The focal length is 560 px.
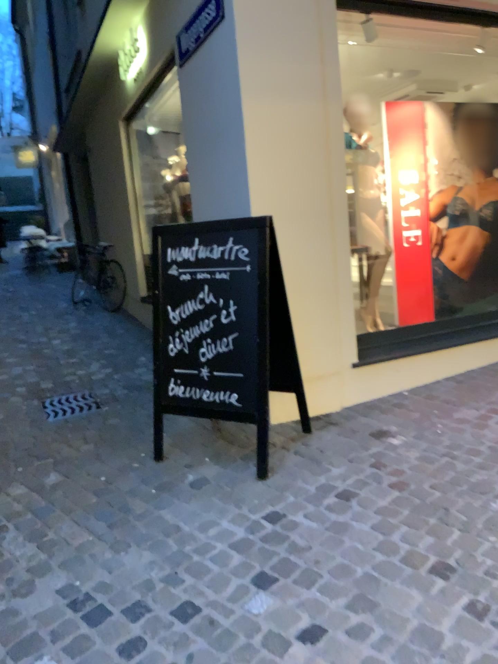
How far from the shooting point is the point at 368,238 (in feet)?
13.5

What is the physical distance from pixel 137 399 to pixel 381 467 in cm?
193

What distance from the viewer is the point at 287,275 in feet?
10.6

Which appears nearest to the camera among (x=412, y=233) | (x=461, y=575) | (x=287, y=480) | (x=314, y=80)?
(x=461, y=575)

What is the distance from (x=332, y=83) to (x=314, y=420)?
77.6 inches

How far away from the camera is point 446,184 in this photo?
15.2ft

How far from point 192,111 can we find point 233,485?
2.56 m

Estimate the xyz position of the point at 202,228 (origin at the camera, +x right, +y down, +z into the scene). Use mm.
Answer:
(-228, -482, 2777)

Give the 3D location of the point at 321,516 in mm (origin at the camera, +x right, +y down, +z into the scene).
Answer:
(300, 778, 2260)

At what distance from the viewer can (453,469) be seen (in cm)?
255

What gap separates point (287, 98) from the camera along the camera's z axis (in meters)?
3.13

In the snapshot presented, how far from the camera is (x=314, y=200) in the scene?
10.7 ft

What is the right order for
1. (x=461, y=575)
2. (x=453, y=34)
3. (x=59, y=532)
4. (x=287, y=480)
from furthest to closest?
(x=453, y=34), (x=287, y=480), (x=59, y=532), (x=461, y=575)

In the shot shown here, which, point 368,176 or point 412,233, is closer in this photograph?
point 368,176

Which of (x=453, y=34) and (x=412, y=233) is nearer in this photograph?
(x=453, y=34)

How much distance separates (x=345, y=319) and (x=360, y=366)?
34 centimetres

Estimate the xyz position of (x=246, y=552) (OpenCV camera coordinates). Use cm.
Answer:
(-1, 85, 207)

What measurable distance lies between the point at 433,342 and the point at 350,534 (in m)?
2.06

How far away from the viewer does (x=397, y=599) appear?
1741 millimetres

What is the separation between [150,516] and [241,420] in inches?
24.2

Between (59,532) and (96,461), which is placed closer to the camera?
(59,532)

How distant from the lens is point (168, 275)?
288cm

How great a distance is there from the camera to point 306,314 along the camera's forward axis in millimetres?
3309
